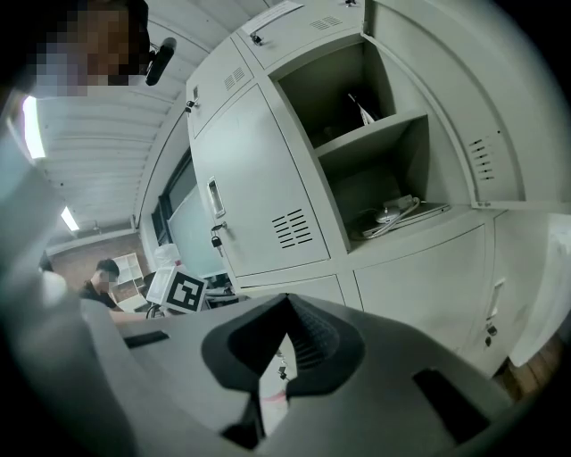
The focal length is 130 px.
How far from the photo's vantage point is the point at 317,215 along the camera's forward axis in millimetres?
224

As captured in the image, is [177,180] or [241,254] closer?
[241,254]

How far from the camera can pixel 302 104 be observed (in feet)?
1.11

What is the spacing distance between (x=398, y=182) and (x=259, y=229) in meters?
0.58

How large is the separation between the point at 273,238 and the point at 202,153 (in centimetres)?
32.7

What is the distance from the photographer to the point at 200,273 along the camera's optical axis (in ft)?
6.41

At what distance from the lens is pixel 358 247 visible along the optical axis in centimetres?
22.6

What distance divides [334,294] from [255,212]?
0.23 metres

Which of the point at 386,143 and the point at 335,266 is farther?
the point at 386,143

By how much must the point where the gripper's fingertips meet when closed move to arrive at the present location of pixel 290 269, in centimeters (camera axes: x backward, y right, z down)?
(-15.8, 1.2, 3.0)

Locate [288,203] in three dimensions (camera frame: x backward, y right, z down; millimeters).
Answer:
(-242, 1, -45)

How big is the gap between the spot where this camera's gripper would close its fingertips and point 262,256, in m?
0.19

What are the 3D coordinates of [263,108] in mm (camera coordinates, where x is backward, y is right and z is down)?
(-227, -51, -251)

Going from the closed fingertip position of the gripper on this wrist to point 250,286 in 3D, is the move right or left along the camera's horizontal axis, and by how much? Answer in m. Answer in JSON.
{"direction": "left", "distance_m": 0.091}

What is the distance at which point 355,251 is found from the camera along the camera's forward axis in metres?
0.21

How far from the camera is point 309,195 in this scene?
0.22 metres

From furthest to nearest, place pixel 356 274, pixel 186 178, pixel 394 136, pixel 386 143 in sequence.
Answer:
pixel 186 178 → pixel 386 143 → pixel 394 136 → pixel 356 274

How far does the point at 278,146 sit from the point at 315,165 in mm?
81

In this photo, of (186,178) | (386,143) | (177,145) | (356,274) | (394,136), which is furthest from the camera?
(186,178)

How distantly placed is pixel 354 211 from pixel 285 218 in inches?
17.17

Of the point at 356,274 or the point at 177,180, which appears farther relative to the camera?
the point at 177,180

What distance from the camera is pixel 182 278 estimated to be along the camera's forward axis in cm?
17.8

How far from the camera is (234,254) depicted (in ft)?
1.08

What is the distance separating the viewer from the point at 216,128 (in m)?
0.29

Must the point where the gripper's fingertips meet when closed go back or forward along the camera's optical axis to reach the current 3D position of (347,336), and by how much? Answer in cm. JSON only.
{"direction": "back", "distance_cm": 6.0}

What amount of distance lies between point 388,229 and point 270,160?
0.886 ft

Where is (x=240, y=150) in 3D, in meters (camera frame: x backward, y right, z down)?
(-0.268, -0.106, -0.173)
